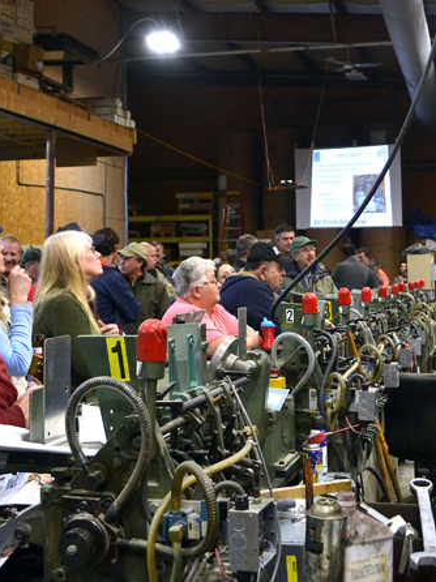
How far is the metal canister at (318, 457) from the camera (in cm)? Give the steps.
Edge pixels: (315, 429), (317, 481)
Actual span ≈ 16.3 cm
Apparent span = sqrt((317 - 315)^2 + (481 - 429)^2) = 52 px
Focal length ≈ 720 px
Distance = focal length * actual span / apparent span = 720 * 16.3 / 52 = 225.7 cm
